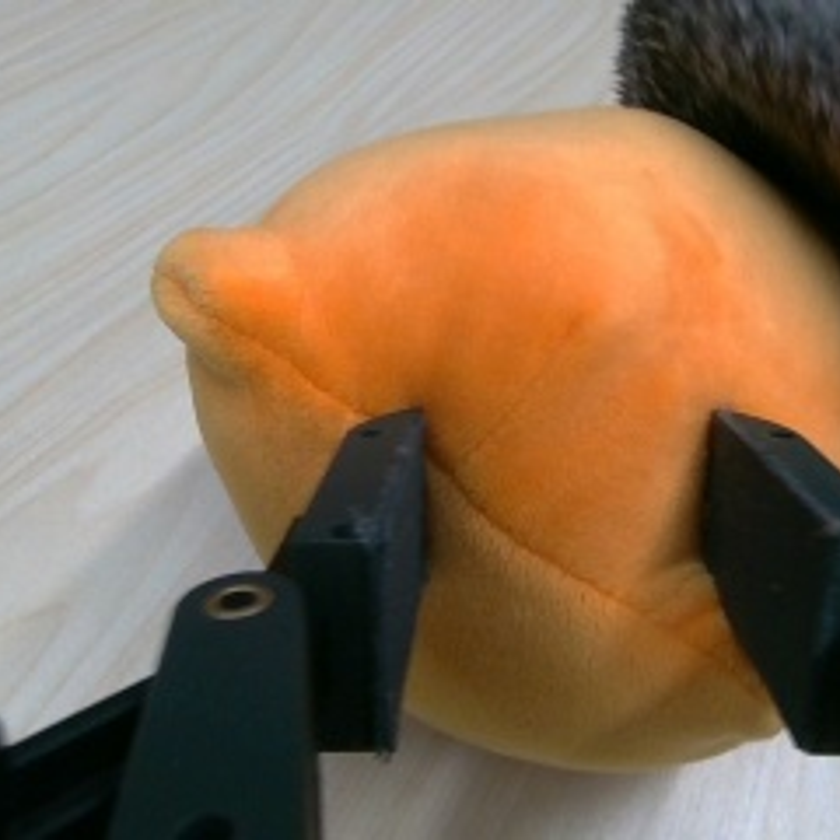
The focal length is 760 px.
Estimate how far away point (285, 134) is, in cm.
28.4
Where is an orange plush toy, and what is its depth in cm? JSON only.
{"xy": [547, 400], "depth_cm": 9.2}
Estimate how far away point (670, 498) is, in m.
0.094
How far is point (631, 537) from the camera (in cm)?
9.4
